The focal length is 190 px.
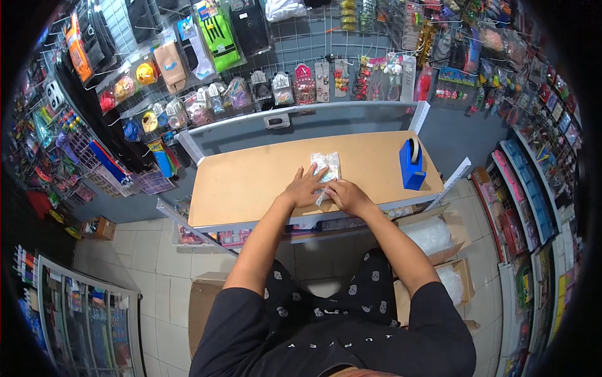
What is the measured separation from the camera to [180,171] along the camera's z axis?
3.326ft

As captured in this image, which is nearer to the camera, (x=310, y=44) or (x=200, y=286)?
(x=310, y=44)

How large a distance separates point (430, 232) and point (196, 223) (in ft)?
3.018

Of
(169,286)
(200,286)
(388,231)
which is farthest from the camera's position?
(169,286)

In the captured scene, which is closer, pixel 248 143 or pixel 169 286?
pixel 248 143

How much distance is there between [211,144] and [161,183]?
518 mm

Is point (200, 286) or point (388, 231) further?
point (200, 286)

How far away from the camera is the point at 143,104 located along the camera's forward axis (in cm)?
57.3

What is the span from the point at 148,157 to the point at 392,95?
1247mm

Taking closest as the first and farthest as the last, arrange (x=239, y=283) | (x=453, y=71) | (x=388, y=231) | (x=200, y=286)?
(x=239, y=283)
(x=388, y=231)
(x=453, y=71)
(x=200, y=286)

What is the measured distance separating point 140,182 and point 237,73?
958 mm

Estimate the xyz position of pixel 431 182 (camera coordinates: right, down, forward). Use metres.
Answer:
(0.469, -0.033, 0.541)

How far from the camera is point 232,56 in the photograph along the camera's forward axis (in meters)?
0.445

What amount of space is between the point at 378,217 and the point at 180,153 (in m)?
0.878

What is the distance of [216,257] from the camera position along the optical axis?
4.182ft

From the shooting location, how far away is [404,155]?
1.846 ft

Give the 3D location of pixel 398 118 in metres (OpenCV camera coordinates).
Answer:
(0.480, -0.341, 0.758)

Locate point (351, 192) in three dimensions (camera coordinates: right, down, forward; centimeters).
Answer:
(14.4, 0.1, 47.9)

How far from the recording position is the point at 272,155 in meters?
0.674

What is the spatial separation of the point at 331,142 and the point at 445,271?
2.738ft

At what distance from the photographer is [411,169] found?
1.735 ft

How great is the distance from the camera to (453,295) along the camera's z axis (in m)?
0.545

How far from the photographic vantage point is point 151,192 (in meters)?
1.063
